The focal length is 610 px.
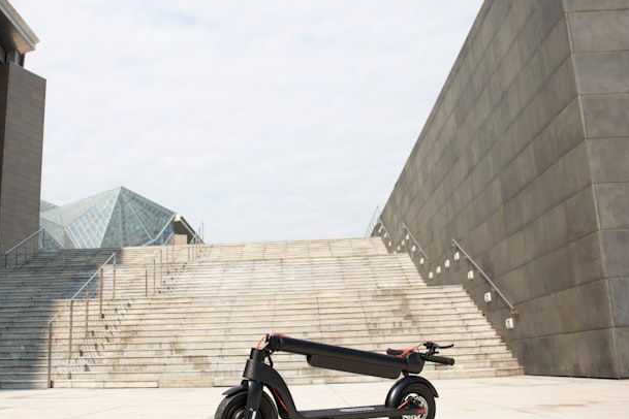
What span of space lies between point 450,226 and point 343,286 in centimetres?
369

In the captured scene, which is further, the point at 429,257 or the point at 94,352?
the point at 429,257

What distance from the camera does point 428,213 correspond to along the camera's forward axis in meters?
21.9

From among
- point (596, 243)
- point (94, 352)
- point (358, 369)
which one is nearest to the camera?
point (358, 369)

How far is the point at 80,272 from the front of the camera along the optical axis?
1957cm

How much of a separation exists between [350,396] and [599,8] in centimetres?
786

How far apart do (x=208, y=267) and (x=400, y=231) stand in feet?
32.9

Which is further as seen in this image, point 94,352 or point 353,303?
point 353,303

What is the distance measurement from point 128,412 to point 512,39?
10627 millimetres

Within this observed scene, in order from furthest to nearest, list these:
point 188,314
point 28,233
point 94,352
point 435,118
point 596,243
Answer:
point 28,233 > point 435,118 > point 188,314 > point 94,352 > point 596,243

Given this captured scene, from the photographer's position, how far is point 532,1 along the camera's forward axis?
1217cm

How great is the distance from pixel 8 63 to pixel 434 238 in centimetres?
3800

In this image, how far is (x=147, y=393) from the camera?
10.2 meters

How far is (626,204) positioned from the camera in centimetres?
1022

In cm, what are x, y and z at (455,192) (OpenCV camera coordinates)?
(403, -49, 1817)

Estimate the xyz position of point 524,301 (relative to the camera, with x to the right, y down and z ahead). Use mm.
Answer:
(4191, 1869, 12903)

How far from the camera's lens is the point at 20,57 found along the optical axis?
4743cm

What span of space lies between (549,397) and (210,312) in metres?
9.33

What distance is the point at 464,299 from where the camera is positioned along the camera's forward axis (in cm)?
1619

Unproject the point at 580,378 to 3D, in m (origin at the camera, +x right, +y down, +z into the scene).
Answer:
(4.35, 2.79, 10.64)

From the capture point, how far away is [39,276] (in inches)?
761

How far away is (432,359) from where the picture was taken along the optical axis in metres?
4.83

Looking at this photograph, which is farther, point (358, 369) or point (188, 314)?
point (188, 314)
